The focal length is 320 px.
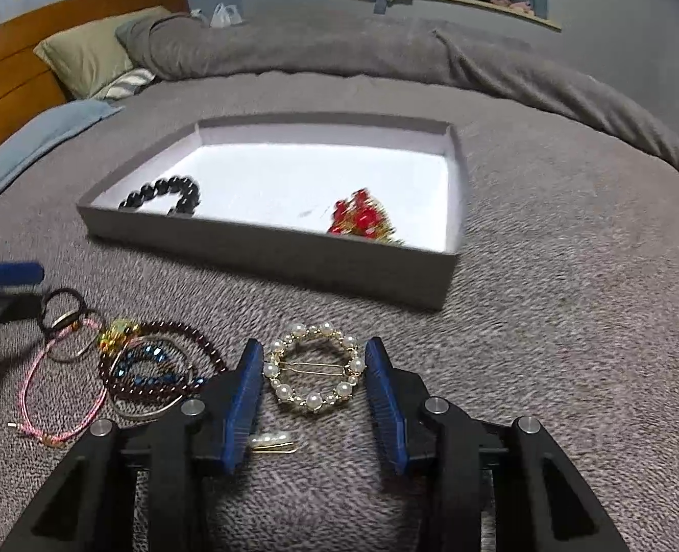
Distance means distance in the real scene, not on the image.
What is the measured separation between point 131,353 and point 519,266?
218mm

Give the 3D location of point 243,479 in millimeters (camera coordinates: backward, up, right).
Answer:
(-91, -73, -32)

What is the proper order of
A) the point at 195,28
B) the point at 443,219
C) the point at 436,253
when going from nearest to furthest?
the point at 436,253 < the point at 443,219 < the point at 195,28

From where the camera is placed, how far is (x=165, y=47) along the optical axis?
716mm

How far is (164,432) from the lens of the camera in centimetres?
6.2

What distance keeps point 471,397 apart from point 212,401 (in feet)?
0.316

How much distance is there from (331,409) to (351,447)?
0.018m

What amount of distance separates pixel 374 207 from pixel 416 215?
33 mm

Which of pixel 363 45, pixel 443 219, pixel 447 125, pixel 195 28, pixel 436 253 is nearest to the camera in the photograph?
pixel 436 253

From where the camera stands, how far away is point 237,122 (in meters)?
0.306

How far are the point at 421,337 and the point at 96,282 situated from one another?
0.207 meters

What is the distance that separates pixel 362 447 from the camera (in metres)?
0.101

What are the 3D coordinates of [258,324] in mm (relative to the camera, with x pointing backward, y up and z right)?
(-145, -23, -38)

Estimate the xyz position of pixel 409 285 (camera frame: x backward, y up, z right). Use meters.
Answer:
(-0.142, -0.004, 0.032)

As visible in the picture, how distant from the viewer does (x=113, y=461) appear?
5.1 cm

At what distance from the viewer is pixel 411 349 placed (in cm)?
13.3

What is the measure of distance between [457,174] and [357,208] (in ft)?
0.259

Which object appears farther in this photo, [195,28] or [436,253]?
[195,28]

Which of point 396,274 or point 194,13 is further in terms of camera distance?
point 194,13

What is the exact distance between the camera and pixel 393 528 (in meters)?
0.076

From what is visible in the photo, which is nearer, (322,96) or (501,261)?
(501,261)

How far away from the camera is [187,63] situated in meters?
0.711

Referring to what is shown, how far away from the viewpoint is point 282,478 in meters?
0.092
